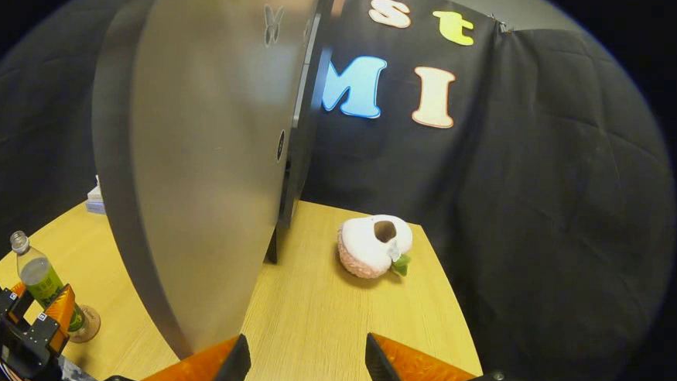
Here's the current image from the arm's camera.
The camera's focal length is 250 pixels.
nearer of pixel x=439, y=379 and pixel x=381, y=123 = pixel x=439, y=379
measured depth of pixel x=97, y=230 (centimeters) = 38
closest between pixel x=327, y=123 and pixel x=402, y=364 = pixel x=402, y=364
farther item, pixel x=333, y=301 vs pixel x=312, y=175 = pixel x=312, y=175
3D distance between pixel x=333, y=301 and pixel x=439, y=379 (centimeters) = 36
